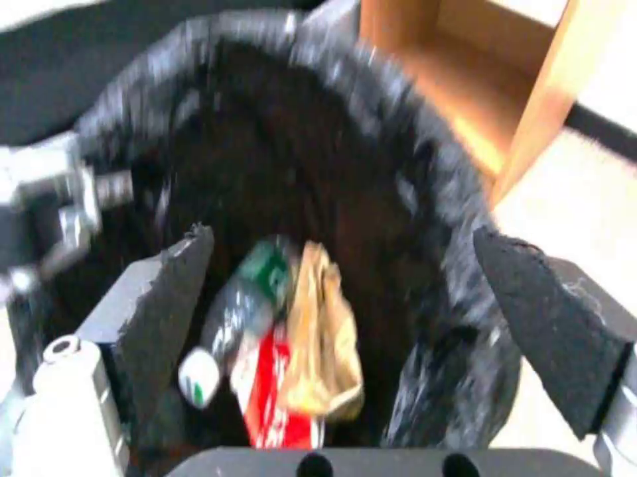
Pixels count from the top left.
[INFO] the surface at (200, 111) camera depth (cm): 24.6
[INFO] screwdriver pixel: not in frame
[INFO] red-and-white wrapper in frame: true
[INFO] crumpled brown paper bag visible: true
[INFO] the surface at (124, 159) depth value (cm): 22.0
